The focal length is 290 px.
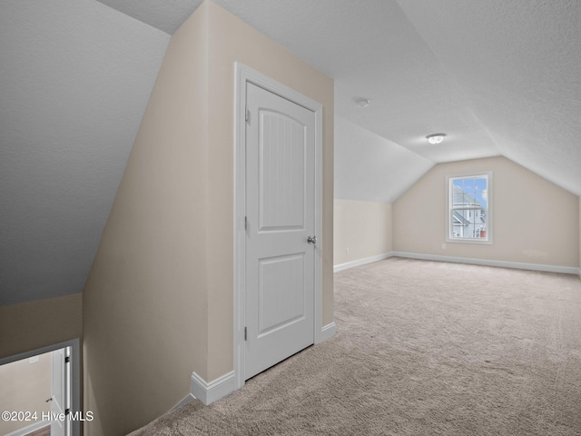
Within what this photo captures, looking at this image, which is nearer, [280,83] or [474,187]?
[280,83]

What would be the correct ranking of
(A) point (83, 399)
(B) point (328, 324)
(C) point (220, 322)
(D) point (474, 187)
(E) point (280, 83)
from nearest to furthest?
(C) point (220, 322) < (E) point (280, 83) < (B) point (328, 324) < (A) point (83, 399) < (D) point (474, 187)

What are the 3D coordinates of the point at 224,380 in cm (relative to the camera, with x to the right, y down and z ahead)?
(-40, 99, 180)

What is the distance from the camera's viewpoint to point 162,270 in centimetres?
212

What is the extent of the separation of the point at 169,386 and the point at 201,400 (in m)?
0.44

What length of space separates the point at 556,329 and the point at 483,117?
92.4 inches

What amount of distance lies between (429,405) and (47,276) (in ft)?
12.0

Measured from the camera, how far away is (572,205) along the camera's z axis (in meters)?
5.46

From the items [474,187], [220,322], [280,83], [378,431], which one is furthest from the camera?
[474,187]

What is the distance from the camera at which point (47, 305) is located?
3.33 m

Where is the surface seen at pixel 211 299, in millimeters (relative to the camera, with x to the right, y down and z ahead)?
(-469, 480, 1740)

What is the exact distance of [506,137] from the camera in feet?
12.8

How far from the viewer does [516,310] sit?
11.3ft

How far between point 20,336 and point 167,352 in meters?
2.34

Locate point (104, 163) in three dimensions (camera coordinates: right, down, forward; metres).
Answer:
(-1.54, -0.46, 2.45)

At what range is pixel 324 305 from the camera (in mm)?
2584

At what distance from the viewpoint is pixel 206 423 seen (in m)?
1.58

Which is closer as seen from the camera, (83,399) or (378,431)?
(378,431)

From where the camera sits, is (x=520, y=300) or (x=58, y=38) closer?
(x=58, y=38)

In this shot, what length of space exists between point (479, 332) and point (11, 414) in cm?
692

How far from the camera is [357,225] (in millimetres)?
6363

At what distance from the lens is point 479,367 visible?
2141 millimetres

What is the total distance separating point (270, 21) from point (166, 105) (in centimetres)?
90
